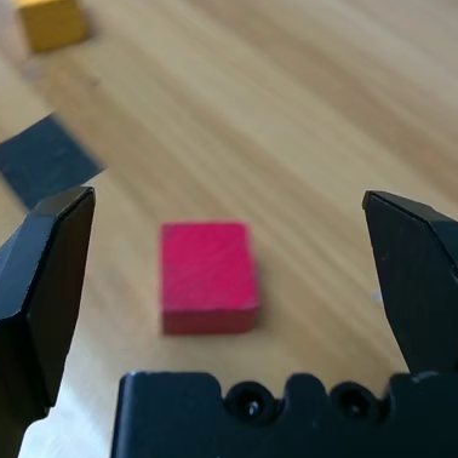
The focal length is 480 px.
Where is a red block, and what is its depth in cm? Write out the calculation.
Pixel: (209, 275)
Opposite edges: (210, 222), (210, 333)
Size in pixels = 333 - 222 = 111 px
Physical size ~ 4.9 cm
Depth = focal length * physical size / size in pixels = 480 * 4.9 / 111 = 21.2 cm
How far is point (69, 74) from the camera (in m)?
0.311
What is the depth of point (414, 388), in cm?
6.2
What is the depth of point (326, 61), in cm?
32.7
